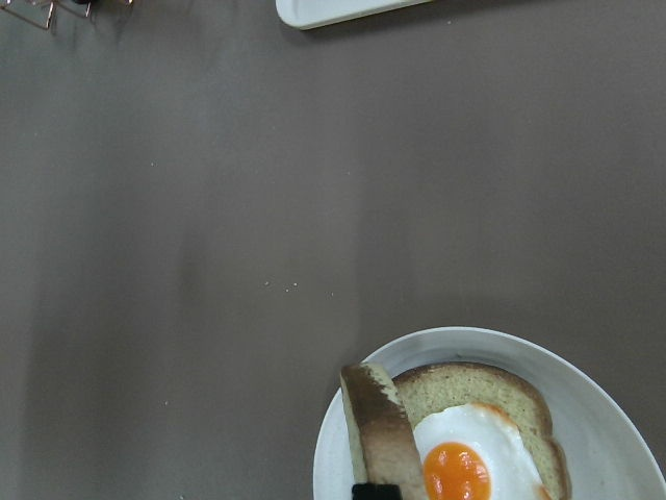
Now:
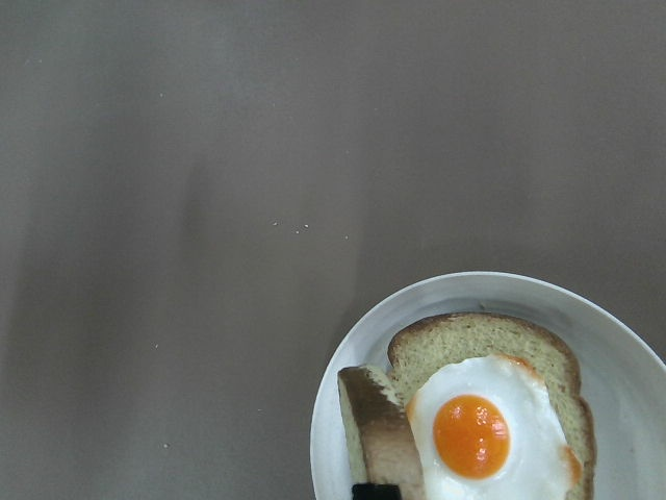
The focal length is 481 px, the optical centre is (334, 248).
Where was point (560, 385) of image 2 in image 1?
[532, 429]
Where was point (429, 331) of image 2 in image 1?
[412, 383]
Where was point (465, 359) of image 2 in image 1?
[446, 408]
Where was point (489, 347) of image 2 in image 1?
[466, 395]
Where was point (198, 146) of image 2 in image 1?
[189, 212]
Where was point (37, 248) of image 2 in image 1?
[46, 314]
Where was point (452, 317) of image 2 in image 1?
[431, 368]
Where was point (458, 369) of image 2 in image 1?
[440, 418]
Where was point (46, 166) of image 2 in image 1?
[48, 234]
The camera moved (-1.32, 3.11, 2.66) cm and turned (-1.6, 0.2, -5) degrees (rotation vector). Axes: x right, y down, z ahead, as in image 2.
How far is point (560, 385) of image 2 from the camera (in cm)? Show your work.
Same point in image 1: (532, 429)
Lens distortion: small
With the camera's turn undone = (532, 429) rotated by (1.6, -0.2, 5) degrees = (512, 430)
Shift in x = 512 − 560 = -48 px
Pixels from centre = 512 − 334 = 178 px
Depth = (focal length × move right − pixels from centre × move ahead) / shift = (481 × (-1.32) − 178 × 2.66) / (-48) = (-634.92 − 473.48) / (-48) = -1108.4 / (-48) = 23.1 cm
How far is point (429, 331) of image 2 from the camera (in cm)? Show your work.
Same point in image 1: (412, 383)
Lens distortion: small
With the camera's turn undone = (412, 383) rotated by (1.6, -0.2, 5) degrees = (398, 375)
Shift in y = 375 − 331 = 44 px
Pixels from centre = 375 − 248 = 127 px
Depth = (focal length × move down − pixels from centre × move ahead) / shift = (481 × 3.11 − 127 × 2.66) / 44 = (1495.91 − 337.82) / 44 = 1158.09 / 44 = 26.3 cm
